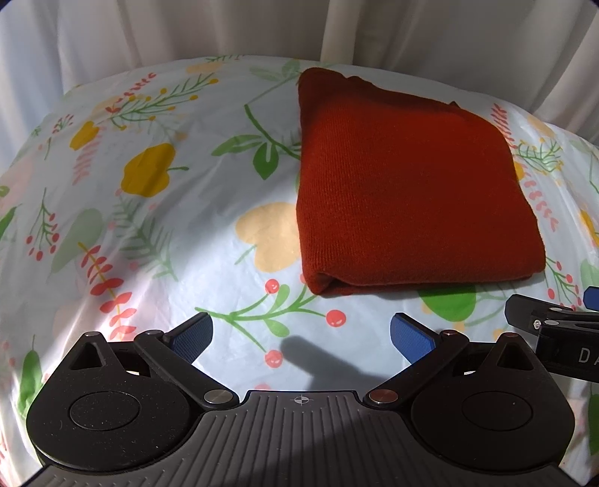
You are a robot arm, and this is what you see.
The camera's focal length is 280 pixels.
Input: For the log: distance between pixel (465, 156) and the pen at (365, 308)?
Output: I can't find the pen in this picture.
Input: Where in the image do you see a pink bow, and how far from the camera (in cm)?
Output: I can't see the pink bow here.
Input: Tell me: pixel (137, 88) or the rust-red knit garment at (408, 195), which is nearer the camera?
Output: Going with the rust-red knit garment at (408, 195).
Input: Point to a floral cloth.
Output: (157, 240)
